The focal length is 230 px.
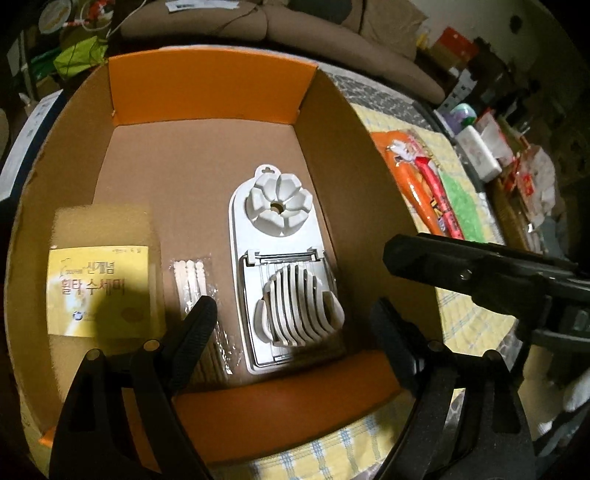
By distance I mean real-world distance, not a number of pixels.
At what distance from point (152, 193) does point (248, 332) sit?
0.479 feet

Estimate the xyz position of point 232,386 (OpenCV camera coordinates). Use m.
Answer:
(-0.045, 0.109, 0.138)

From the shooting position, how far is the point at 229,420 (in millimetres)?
87

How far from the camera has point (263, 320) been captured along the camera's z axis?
0.15 metres

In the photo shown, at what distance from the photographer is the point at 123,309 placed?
87 mm

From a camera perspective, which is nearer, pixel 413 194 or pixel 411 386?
pixel 411 386

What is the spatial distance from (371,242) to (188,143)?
0.671 feet

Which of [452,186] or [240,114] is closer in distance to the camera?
[240,114]

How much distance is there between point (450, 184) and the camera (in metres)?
0.35

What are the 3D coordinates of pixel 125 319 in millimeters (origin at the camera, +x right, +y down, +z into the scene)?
(-84, 41, 86)

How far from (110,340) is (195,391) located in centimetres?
7.9

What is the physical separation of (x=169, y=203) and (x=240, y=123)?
134mm

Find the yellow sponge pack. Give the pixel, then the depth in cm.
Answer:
[100,288], 8.4 cm

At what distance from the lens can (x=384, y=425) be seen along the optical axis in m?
0.16

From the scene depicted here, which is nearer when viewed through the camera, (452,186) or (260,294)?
(260,294)

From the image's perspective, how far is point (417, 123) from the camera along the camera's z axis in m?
0.48

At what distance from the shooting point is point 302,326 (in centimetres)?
14.9

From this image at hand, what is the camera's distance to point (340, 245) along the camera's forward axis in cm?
21.0
